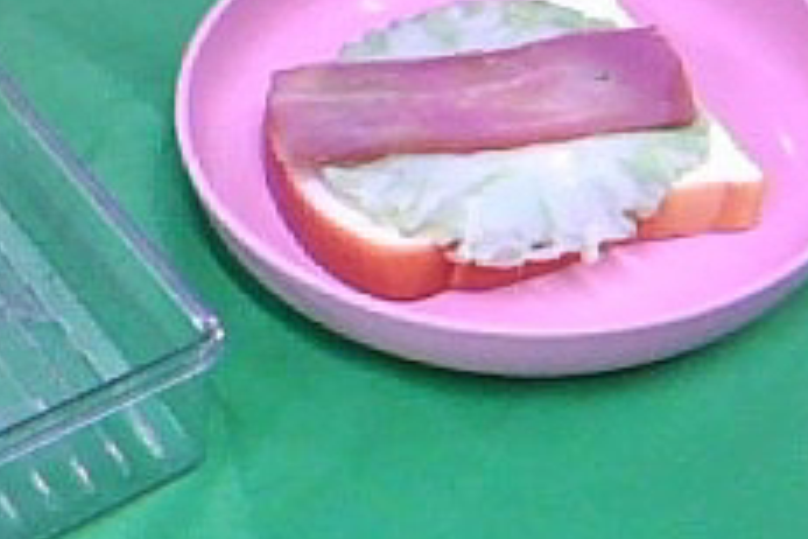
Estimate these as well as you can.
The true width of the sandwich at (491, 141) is 12.9 cm.
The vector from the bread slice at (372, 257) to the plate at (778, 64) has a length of 15.7 cm.
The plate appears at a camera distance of 54.9 cm.
